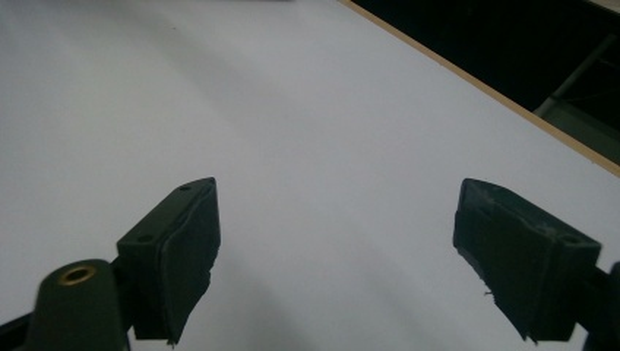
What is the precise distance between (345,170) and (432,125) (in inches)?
4.98

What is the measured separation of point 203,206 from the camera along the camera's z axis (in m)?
0.084

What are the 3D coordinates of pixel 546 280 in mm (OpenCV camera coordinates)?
(48, 21, 63)

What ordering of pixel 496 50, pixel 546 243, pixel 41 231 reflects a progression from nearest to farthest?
pixel 546 243, pixel 41 231, pixel 496 50

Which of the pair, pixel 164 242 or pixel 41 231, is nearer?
pixel 164 242

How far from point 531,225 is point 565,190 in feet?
0.894

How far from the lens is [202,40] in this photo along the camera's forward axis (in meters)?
0.286

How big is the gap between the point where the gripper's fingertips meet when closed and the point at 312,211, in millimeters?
70

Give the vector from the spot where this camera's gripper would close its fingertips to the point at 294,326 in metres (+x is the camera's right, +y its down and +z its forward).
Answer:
(-0.015, 0.057, 0.021)

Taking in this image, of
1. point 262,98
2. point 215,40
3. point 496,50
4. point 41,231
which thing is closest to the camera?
point 41,231

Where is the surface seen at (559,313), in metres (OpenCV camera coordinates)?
(0.051, 0.028, 0.064)

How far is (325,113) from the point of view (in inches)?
10.08

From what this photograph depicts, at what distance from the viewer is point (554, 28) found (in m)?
1.270

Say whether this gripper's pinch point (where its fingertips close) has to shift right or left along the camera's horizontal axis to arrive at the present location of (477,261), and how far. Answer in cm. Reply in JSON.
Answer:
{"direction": "right", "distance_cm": 3.5}

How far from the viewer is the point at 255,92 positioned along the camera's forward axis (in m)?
0.250

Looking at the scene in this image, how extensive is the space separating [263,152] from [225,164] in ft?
0.089

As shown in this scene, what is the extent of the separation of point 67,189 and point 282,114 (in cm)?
14.0

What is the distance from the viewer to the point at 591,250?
60 millimetres

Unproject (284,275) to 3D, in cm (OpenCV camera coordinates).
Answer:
(-1.2, 4.7, 14.8)

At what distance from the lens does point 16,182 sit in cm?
14.4

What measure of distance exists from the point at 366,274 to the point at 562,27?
1.599 metres

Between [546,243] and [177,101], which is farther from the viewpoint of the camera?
[177,101]

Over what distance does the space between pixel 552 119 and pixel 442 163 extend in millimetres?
1549

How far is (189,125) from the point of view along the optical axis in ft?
0.665

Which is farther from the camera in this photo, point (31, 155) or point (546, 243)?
point (31, 155)

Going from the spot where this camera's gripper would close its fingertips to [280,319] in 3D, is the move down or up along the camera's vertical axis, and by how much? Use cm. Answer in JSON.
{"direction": "down", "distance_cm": 5.4}

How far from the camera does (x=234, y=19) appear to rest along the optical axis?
33.7 cm
